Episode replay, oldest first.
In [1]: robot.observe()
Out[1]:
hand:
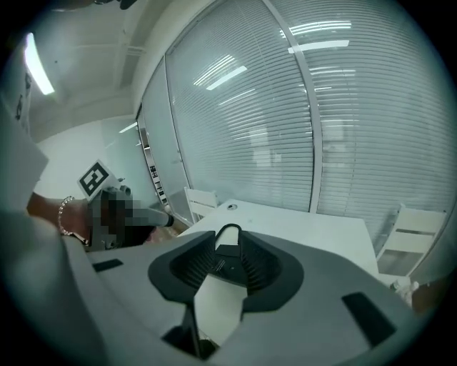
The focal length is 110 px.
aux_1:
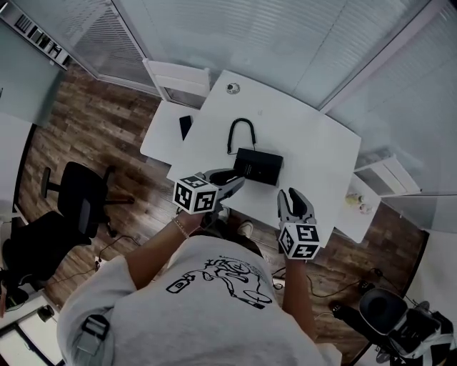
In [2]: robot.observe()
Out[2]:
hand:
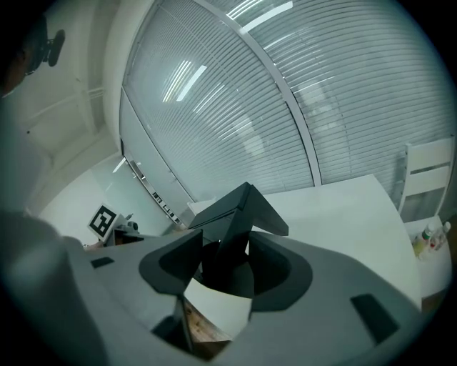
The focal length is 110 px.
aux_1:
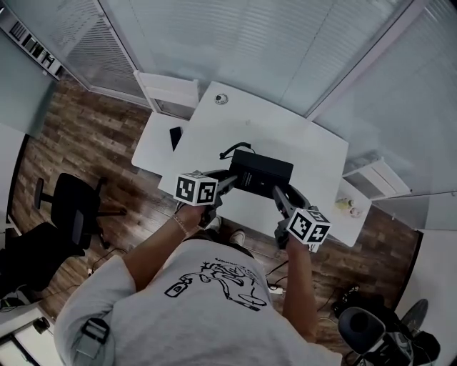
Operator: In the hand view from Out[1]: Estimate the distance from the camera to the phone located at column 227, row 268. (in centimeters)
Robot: 27.0 cm
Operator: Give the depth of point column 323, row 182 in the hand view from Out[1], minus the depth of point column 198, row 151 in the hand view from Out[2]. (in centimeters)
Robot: -30.8 cm
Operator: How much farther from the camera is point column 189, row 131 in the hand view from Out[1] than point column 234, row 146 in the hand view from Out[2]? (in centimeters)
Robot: 27.6 cm
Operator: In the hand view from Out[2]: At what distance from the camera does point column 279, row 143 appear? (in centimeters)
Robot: 43.7 cm
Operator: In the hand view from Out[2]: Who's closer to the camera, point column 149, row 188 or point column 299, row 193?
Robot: point column 299, row 193
